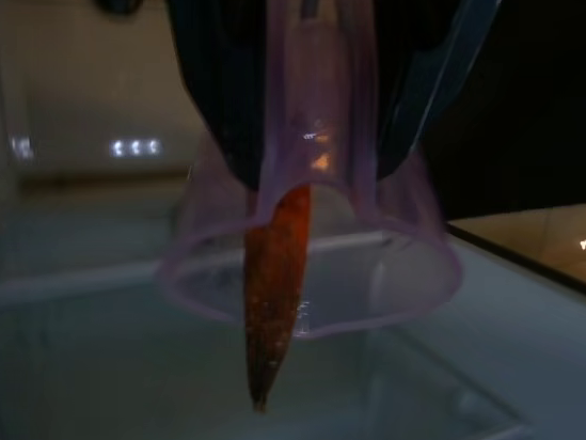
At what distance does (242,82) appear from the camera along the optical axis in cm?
7.4

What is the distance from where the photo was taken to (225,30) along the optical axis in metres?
0.067

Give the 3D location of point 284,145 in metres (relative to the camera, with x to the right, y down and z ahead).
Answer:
(-0.002, -0.015, 0.087)

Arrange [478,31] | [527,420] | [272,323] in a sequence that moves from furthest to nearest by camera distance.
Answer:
[527,420], [272,323], [478,31]

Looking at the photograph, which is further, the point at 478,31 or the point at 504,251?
the point at 504,251

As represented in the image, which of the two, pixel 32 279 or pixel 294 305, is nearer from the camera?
pixel 294 305

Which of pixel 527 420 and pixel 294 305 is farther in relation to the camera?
pixel 527 420

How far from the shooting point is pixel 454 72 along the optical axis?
2.89 inches

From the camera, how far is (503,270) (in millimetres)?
385

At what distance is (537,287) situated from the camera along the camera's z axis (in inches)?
14.13

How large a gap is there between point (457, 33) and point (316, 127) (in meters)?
0.030

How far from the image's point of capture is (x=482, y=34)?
0.069 meters

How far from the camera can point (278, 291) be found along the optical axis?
114 mm

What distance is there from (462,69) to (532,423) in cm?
40.3

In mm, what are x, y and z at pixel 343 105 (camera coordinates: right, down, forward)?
(10, -23, 86)

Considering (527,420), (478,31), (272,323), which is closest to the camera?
(478,31)

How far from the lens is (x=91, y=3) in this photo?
1.916ft

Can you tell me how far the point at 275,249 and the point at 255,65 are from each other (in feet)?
0.163

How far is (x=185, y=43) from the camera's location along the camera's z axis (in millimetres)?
69

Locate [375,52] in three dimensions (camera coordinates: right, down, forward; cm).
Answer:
(1.6, -3.2, 8.2)

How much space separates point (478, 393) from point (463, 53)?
1.420 feet

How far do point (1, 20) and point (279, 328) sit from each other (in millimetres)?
639
